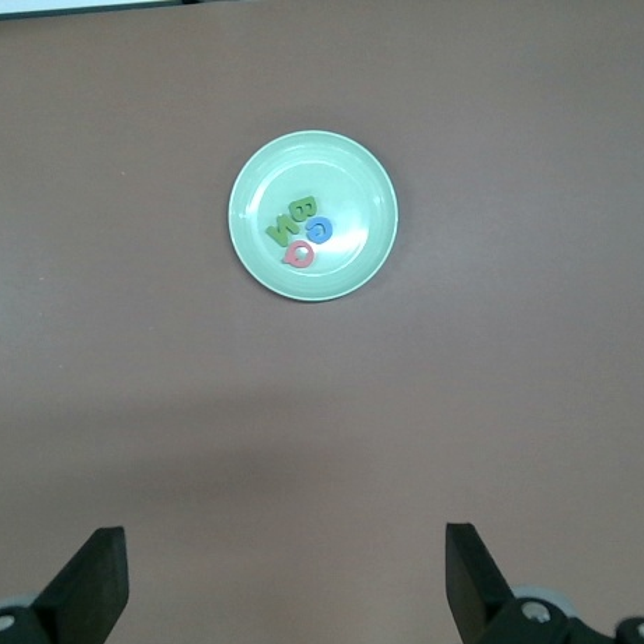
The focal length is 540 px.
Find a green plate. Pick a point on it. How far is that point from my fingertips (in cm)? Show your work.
Where the fingertips would meet: at (286, 534), depth ≈ 16.4 cm
Green plate: at (313, 215), depth ≈ 65.1 cm
Ahead = object depth - fingertip depth = 65.1 - 16.4 = 48.7 cm
Right of the fingertips ≈ 0.1 cm
Down from the fingertips ≈ -20.6 cm
Straight-line distance = sqrt(ahead^2 + right^2 + down^2) = sqrt(48.7^2 + 0.1^2 + (-20.6)^2) = 52.9 cm
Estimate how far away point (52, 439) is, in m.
0.670
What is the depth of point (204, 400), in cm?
66.7
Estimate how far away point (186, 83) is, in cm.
64.9
